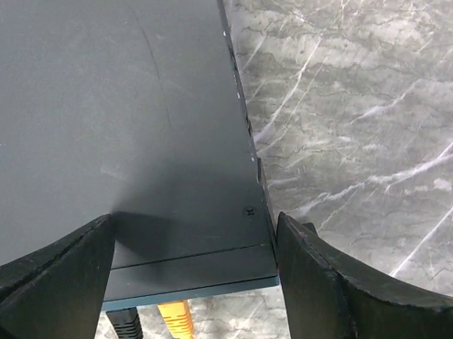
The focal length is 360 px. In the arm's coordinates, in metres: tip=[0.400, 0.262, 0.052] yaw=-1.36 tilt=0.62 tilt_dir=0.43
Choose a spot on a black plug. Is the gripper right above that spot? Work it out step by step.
Black plug: pixel (126, 327)
Going straight down, the gripper lands at: (192, 223)
Gap right in the picture ~ -0.037 m
Gap up in the picture ~ -0.063 m
Picture right, in the arm's axes = (cos(yaw), sin(yaw)) = (cos(-1.36), sin(-1.36)) = (0.209, -0.978)
Picture up, in the arm's axes = (-sin(yaw), cos(yaw)) = (0.978, 0.209)
Move = gap right * picture right + gap up * picture up = -0.037 * (0.209, -0.978) + (-0.063) * (0.978, 0.209) = (-0.069, 0.023) m
Target = tip + move = (0.400, 0.262) + (-0.069, 0.023) = (0.331, 0.285) m
Distance to move = sqrt((-0.069)**2 + 0.023**2) = 0.073 m
Lined up (within 0.02 m)? 0.073 >= 0.02, so no
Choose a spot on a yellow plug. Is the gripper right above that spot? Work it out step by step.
Yellow plug: pixel (175, 316)
Going straight down, the gripper lands at: (192, 223)
Gap right in the picture ~ -0.012 m
Gap up in the picture ~ -0.055 m
Picture right, in the arm's axes = (cos(yaw), sin(yaw)) = (cos(-1.36), sin(-1.36)) = (0.209, -0.978)
Picture up, in the arm's axes = (-sin(yaw), cos(yaw)) = (0.978, 0.209)
Move = gap right * picture right + gap up * picture up = -0.012 * (0.209, -0.978) + (-0.055) * (0.978, 0.209) = (-0.056, 0.000) m
Target = tip + move = (0.400, 0.262) + (-0.056, 0.000) = (0.344, 0.262) m
Distance to move = sqrt((-0.056)**2 + 0.000**2) = 0.056 m
Lined up (within 0.02 m)? 0.056 >= 0.02, so no
